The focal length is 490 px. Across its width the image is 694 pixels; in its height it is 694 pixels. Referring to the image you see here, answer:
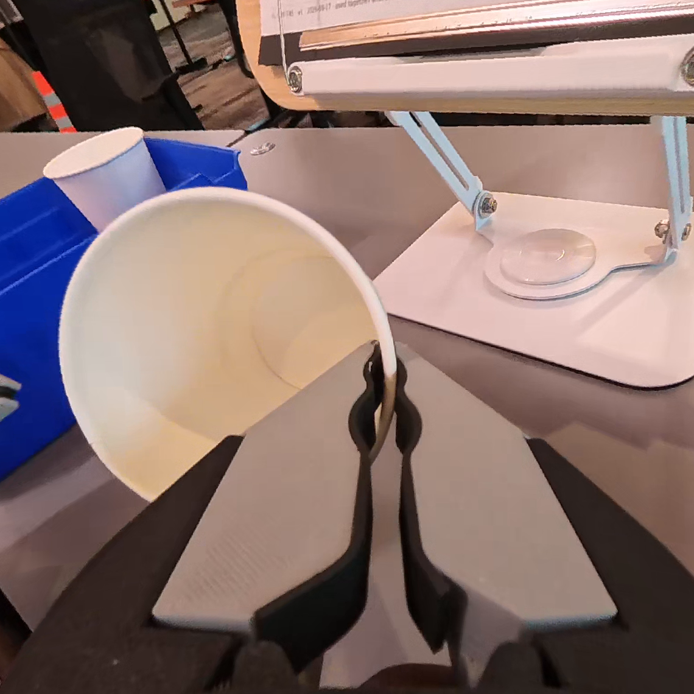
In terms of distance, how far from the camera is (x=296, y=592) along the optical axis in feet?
0.212

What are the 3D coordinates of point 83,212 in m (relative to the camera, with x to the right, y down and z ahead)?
(-0.249, -0.123, 0.505)

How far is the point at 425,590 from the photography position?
6.9 centimetres

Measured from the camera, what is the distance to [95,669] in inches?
2.25

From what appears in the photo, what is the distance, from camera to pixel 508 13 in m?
0.198

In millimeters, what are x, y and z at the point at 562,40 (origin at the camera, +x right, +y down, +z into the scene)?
(80, -111, 185)

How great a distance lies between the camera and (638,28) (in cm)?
16.7

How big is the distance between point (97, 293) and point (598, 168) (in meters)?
0.417

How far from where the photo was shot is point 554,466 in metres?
0.084

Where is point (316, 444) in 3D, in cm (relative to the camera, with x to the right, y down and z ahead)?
(-0.6, 1.9, 9.3)

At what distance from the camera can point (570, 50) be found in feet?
0.566

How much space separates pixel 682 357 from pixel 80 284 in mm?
269

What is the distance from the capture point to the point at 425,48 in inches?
8.85

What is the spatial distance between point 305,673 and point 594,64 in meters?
0.242

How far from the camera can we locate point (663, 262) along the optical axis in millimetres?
297

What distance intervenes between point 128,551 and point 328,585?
3.0 centimetres

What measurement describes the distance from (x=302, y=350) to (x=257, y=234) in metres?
0.046
